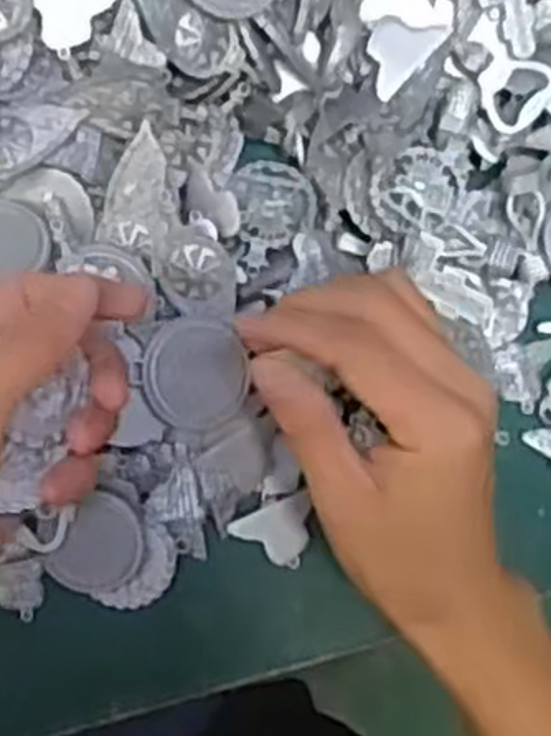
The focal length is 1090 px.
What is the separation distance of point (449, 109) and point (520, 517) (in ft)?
0.524

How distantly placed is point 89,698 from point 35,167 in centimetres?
19.8

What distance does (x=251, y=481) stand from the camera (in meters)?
0.411

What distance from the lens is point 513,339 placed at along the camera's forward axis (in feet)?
1.418

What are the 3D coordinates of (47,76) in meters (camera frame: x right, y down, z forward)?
(-0.083, -0.105, 0.389)

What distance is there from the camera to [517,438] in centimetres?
43.2

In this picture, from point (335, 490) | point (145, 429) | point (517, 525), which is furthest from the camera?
point (517, 525)

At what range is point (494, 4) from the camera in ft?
1.374

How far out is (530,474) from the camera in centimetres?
43.3

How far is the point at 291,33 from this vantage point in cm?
40.7

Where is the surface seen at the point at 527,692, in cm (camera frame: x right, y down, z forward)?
(8.3, 10.7, 36.8)

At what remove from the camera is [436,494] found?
1.093ft

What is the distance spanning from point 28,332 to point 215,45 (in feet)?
0.458

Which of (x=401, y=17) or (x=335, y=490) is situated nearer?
(x=335, y=490)

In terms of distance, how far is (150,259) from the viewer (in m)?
0.391

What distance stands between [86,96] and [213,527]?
165mm

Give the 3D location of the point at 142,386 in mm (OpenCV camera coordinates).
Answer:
(-47, 7, 384)

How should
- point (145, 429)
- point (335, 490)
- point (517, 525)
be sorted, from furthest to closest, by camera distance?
point (517, 525) > point (145, 429) > point (335, 490)

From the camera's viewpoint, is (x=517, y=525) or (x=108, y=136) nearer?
(x=108, y=136)

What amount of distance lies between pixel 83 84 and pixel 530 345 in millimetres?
197

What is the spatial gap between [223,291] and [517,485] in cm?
14.1

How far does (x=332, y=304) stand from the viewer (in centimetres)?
34.4
